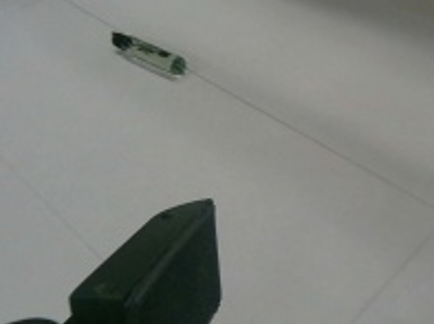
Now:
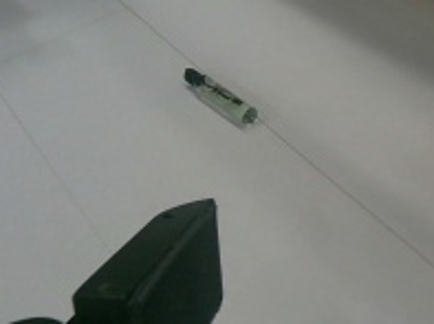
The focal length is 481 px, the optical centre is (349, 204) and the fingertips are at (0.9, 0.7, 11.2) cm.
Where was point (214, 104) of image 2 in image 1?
[144, 63]
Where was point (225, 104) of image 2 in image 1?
[154, 60]
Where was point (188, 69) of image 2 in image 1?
[115, 34]
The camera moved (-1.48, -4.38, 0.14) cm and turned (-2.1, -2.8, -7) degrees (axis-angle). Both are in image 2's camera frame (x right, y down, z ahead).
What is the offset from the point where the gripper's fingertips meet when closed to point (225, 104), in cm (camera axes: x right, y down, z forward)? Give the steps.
Match in image 1: (154, 60)
Lens distortion: small
Without the rotation = (154, 60) rotated by (2.1, 2.8, 7) degrees = (198, 22)
Shift in y = 22 - 104 = -82 px
Pixels from centre = 22 - 204 = -182 px
Depth = (focal length * move down - pixels from centre * move ahead) / shift = (481 * (-4.38) - (-182) * 0.14) / (-82) = (-2106.78 - (-25.48)) / (-82) = -2081.3 / (-82) = 25.4 cm
Right of the camera = (x - centre x) * depth / focal length = (225 - 349) * 25.4 / 481 = -6.5 cm
Down from the camera = (y - centre y) * depth / focal length = (104 - 204) * 25.4 / 481 = -5.3 cm
Offset = (right, down, depth) - fingertips = (-6.5, -5.3, 25.4) - (0.9, 0.7, 11.2) = (-7.4, -6.0, 14.2) cm
Would the fingertips close on that exact spot? no
